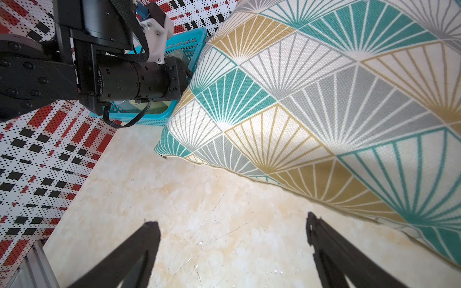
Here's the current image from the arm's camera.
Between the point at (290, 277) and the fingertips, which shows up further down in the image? In the image, the point at (290, 277) appears further down.
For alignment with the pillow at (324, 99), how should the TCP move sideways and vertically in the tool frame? Needs 8.7 centimetres right and 5.4 centimetres up to point at the pillow at (324, 99).
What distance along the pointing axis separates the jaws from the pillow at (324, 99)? 9.2 centimetres more.
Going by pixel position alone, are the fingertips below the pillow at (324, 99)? Yes.
